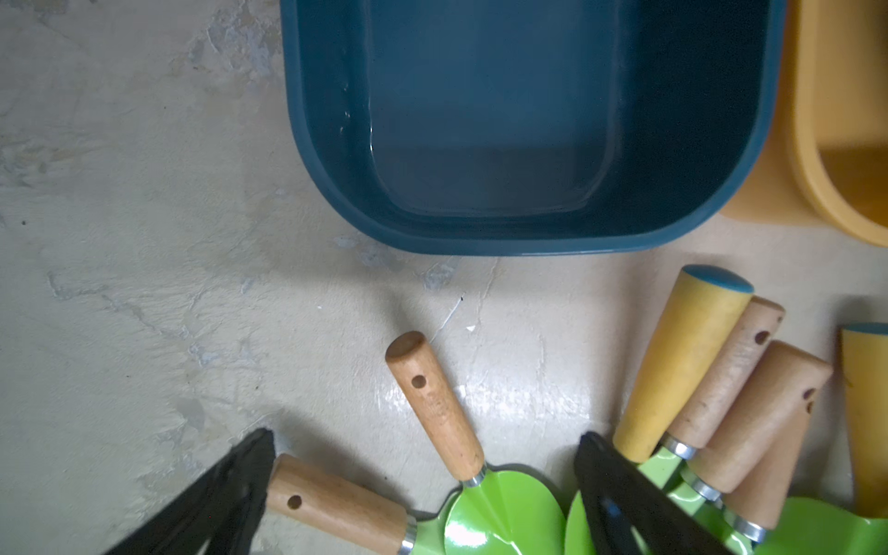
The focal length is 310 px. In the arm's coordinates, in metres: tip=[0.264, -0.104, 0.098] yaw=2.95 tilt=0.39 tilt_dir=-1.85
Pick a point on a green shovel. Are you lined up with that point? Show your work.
Green shovel: pixel (507, 517)
Where the gripper would land: (428, 374)
Offset right in the image ≈ 0.048 m
Offset up in the image ≈ -0.095 m
Image right, in the arm's axes = (cos(yaw), sin(yaw)) = (cos(2.95), sin(2.95)) = (-0.982, 0.190)
Image up, in the arm's axes = (-sin(yaw), cos(yaw)) = (-0.190, -0.982)
Move = offset right · image right + offset up · image up = 0.048 · (-0.982, 0.190) + (-0.095) · (-0.190, -0.982) = (-0.029, 0.102) m
Goal = tip + move = (0.264, -0.104) + (-0.029, 0.102) = (0.235, -0.002) m
Length of the move = √((-0.029)² + 0.102²) = 0.106 m
Lined up (within 0.02 m)? 0.106 ≥ 0.02, so no
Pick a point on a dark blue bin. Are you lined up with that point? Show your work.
Dark blue bin: pixel (497, 128)
Where the gripper would land: (428, 374)
Offset right in the image ≈ 0.037 m
Offset up in the image ≈ 0.113 m
Image right, in the arm's axes = (cos(yaw), sin(yaw)) = (cos(2.95), sin(2.95)) = (-0.982, 0.190)
Image up, in the arm's axes = (-sin(yaw), cos(yaw)) = (-0.190, -0.982)
Move = offset right · image right + offset up · image up = 0.037 · (-0.982, 0.190) + 0.113 · (-0.190, -0.982) = (-0.058, -0.104) m
Goal = tip + move = (0.264, -0.104) + (-0.058, -0.104) = (0.206, -0.208) m
Length of the move = √((-0.058)² + (-0.104)²) = 0.119 m
Lined up (within 0.02 m)? 0.119 ≥ 0.02, so no
